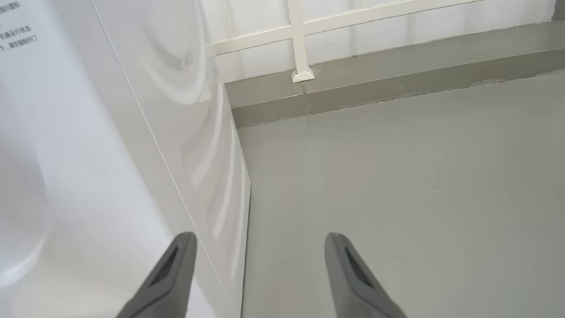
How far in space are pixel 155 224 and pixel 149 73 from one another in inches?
5.83

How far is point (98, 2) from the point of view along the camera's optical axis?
0.824 ft

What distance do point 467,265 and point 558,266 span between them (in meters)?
0.129

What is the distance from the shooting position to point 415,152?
33.08 inches

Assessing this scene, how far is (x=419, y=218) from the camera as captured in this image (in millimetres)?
652

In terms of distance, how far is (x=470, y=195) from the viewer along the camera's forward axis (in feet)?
2.244

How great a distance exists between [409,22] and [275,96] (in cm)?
55.8

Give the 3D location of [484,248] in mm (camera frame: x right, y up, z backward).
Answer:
(346, -155, -569)

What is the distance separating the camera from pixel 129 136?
0.856 feet

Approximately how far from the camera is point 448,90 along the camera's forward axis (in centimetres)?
108.2

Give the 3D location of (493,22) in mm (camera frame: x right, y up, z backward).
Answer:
(732, 469, -1279)

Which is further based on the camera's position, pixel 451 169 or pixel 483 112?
pixel 483 112

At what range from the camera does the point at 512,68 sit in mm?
1043

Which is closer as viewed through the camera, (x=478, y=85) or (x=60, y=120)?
(x=60, y=120)

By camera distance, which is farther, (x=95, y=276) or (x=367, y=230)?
(x=367, y=230)

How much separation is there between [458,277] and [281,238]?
31.8 centimetres

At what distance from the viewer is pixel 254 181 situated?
856mm
